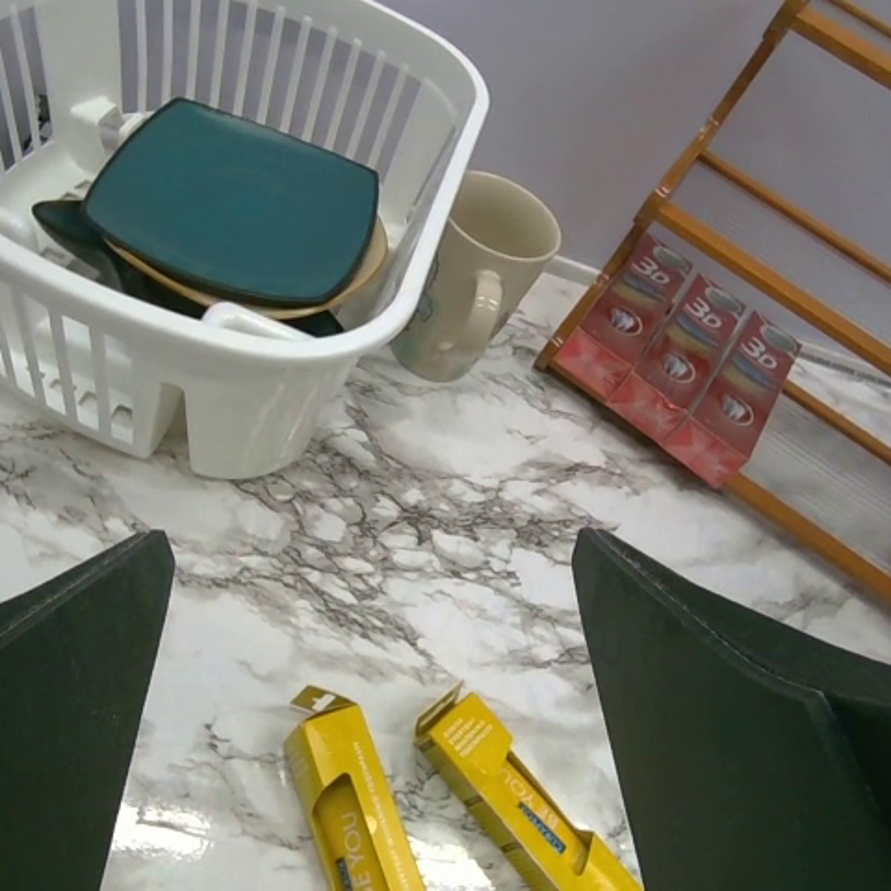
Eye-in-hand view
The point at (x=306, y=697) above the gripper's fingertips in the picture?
no
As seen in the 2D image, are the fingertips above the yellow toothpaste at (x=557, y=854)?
yes
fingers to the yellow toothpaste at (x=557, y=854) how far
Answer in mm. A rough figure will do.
approx. 306mm
